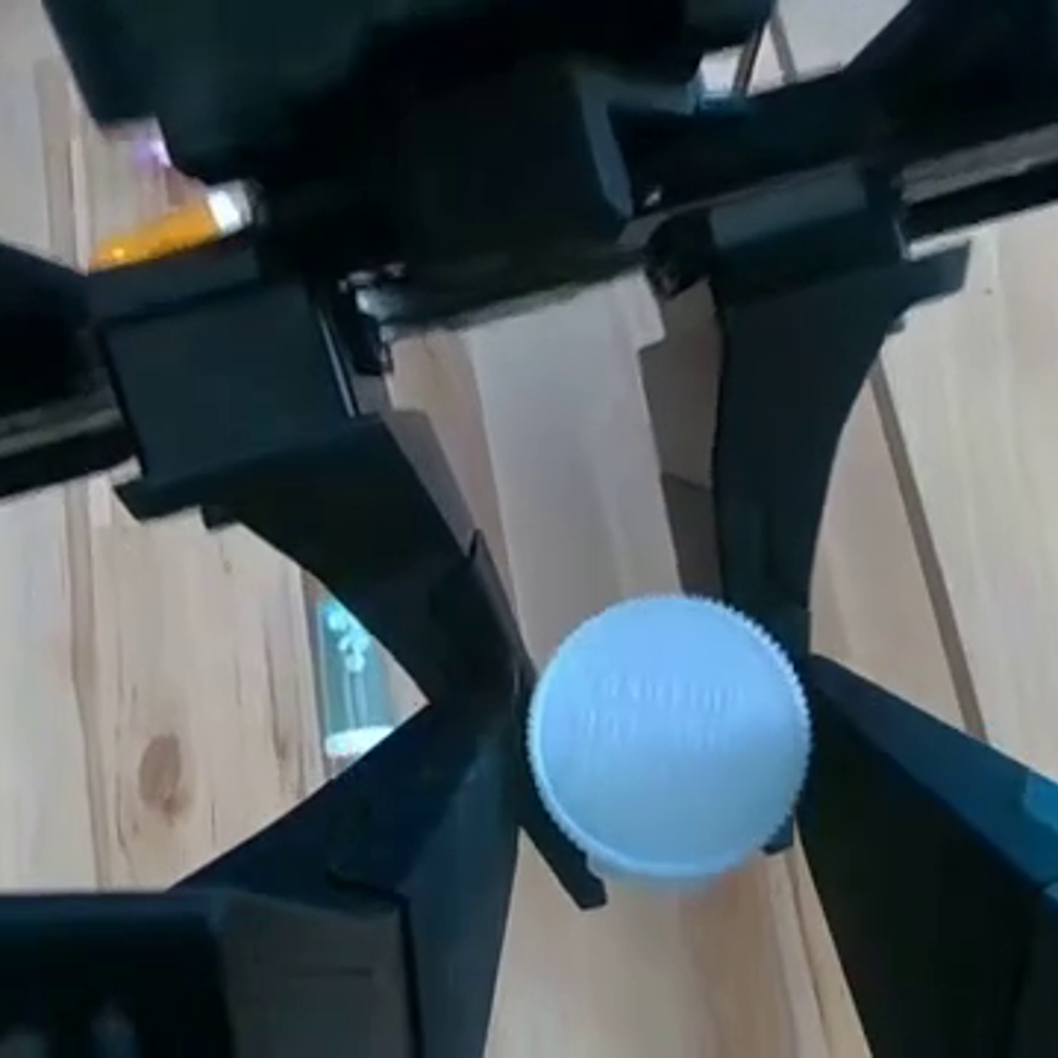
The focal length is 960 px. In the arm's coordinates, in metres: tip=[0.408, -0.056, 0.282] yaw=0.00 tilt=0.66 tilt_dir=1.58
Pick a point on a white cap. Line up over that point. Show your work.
White cap: at (665, 730)
Going straight down, the gripper lands at: (670, 691)
Gap right in the picture ≈ -0.002 m
Gap up in the picture ≈ -0.006 m
Picture right, in the arm's axes = (cos(yaw), sin(yaw)) = (cos(0.00), sin(0.00)) = (1.000, 0.000)
Picture up, in the arm's axes = (-sin(yaw), cos(yaw)) = (0.000, 1.000)
Move = gap right * picture right + gap up * picture up = -0.002 * (1.000, 0.000) + (-0.006) * (0.000, 1.000) = (-0.002, -0.006) m
New position = tip + move = (0.408, -0.056) + (-0.002, -0.006) = (0.406, -0.062) m
Distance to move = sqrt((-0.002)^2 + (-0.006)^2) = 0.006 m
Already lined up (within 0.02 m)? 0.006 < 0.02, so yes
